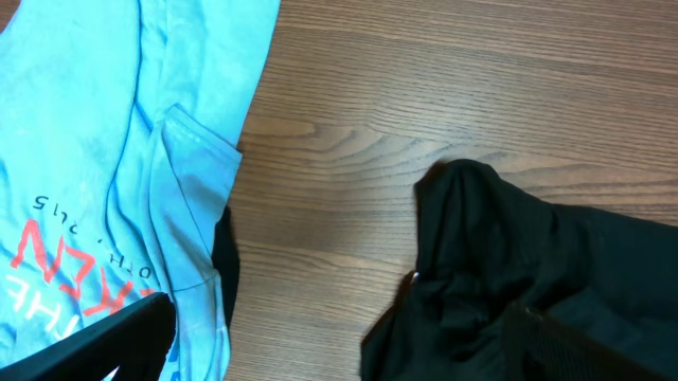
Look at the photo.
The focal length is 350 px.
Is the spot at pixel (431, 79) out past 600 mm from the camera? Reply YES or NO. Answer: NO
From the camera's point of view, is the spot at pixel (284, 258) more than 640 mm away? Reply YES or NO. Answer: NO
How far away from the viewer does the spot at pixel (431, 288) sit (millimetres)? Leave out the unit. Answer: 326
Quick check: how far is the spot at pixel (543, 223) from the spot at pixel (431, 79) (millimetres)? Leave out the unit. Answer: 171
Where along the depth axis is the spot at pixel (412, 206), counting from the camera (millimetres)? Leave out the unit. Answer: 337
